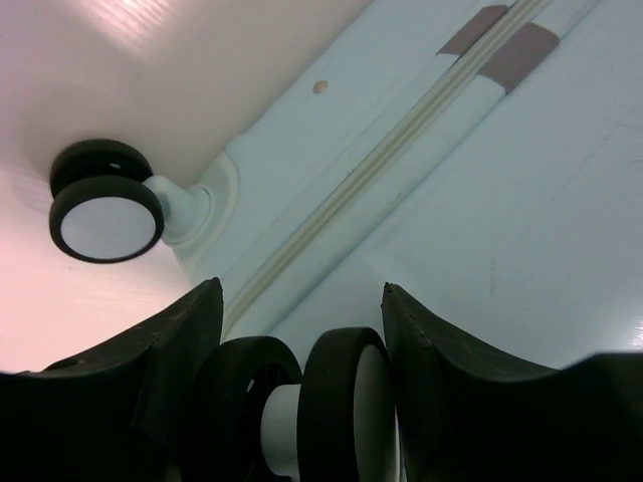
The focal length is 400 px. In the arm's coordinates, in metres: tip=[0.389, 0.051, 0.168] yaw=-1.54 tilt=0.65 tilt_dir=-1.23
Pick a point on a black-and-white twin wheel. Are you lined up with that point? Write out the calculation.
Black-and-white twin wheel: pixel (337, 412)
Spot straight below the gripper: (168, 144)
Offset right in the image ≈ -0.027 m (as if seen from straight overhead; perspective puts the point's pixel right of the landing spot)
Offset up in the image ≈ 0.024 m (as if seen from straight overhead; perspective puts the point's pixel below the landing spot)
Image right, in the arm's axes = (cos(yaw), sin(yaw)) = (cos(-1.54), sin(-1.54)) = (0.031, -1.000)
Image up, in the arm's axes = (-sin(yaw), cos(yaw)) = (1.000, 0.031)
Move = offset right · image right + offset up · image up = -0.027 · (0.031, -1.000) + 0.024 · (1.000, 0.031) = (0.023, 0.028) m
New position = tip + move = (0.389, 0.051) + (0.023, 0.028) = (0.412, 0.079) m
Distance to move = √(0.023² + 0.028²) = 0.036 m
Lined up (within 0.02 m)? 0.036 ≥ 0.02, so no
